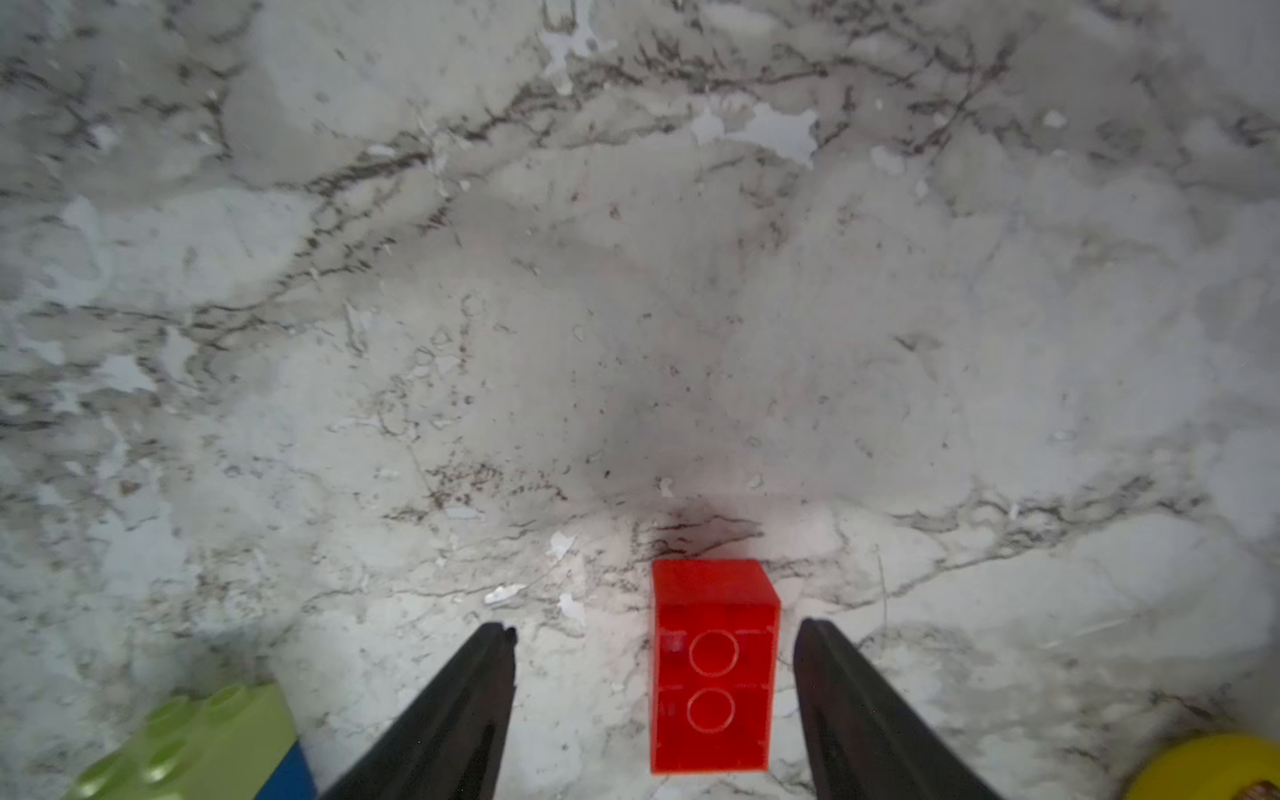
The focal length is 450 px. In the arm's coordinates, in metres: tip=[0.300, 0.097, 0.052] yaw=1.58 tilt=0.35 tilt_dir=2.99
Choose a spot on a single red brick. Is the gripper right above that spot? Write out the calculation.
Single red brick: at (713, 666)
Where the gripper would land: (638, 569)
Offset right in the image ≈ 0.019 m
Offset up in the image ≈ -0.017 m
Image right, in the arm's axes = (cos(yaw), sin(yaw)) = (cos(1.58), sin(1.58)) = (-0.009, 1.000)
Image up, in the arm's axes = (-sin(yaw), cos(yaw)) = (-1.000, -0.009)
Move = offset right * image right + offset up * image up = 0.019 * (-0.009, 1.000) + (-0.017) * (-1.000, -0.009) = (0.017, 0.019) m
Target = tip + move = (0.300, 0.097) + (0.017, 0.019) = (0.317, 0.116) m
Length of the move = sqrt(0.017^2 + 0.019^2) = 0.025 m
Lined up (within 0.02 m)? 0.025 >= 0.02, so no
